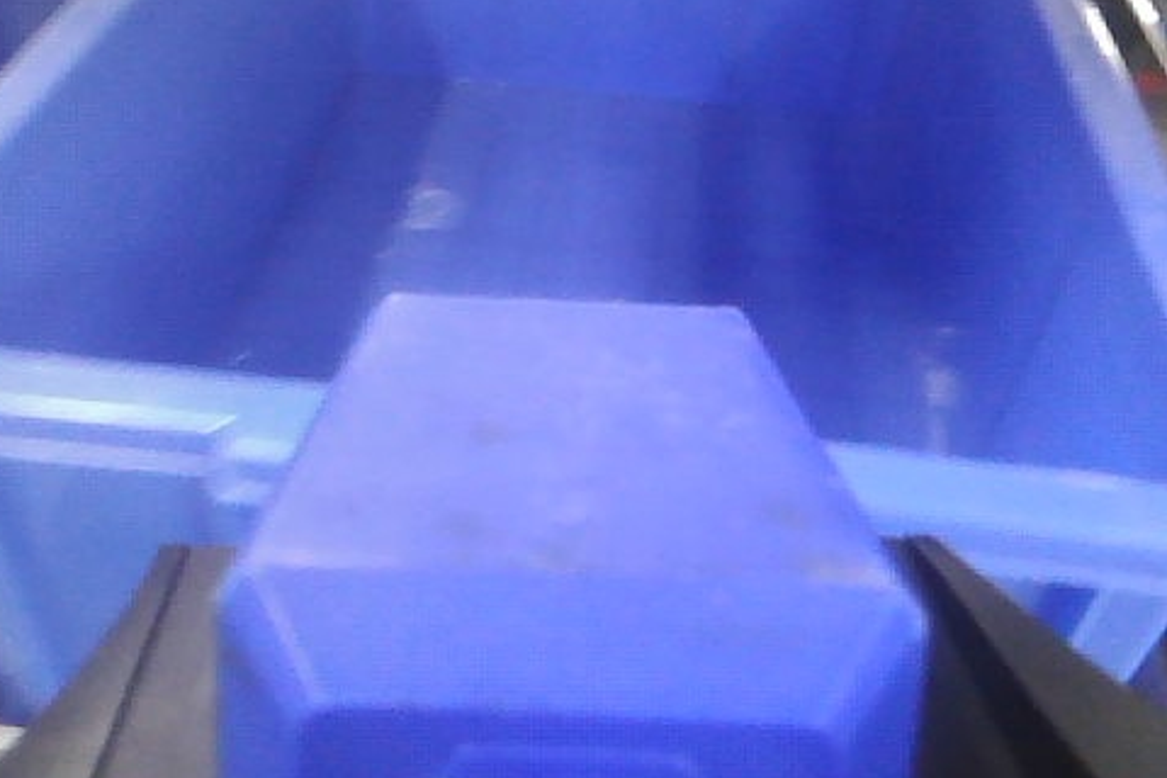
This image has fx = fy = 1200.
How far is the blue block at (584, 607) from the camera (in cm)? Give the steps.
Physical size ≈ 4.0 cm
Opposite edges: (224, 607), (917, 607)
Size in pixels = 917 - 224 = 693 px
Distance = focal length · physical size / size in pixels = 1200 · 4.0 / 693 = 6.9 cm
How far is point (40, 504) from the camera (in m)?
0.291
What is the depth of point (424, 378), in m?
0.098
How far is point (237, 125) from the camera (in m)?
0.527
